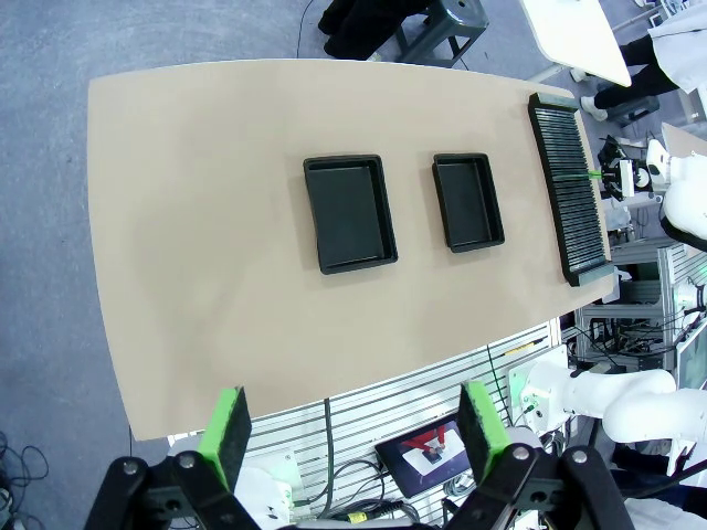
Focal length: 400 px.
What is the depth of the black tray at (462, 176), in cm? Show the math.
True size ≈ 18.7 cm
Edge pixels: (459, 155), (477, 247)
Size in pixels = √((477 - 459)² + (247 - 155)²) = 94 px
Depth = focal length · true size / size in pixels = 400 · 18.7 / 94 = 79.6 cm
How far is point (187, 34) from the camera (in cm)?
136.2
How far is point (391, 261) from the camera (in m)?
0.668
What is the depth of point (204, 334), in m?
0.573
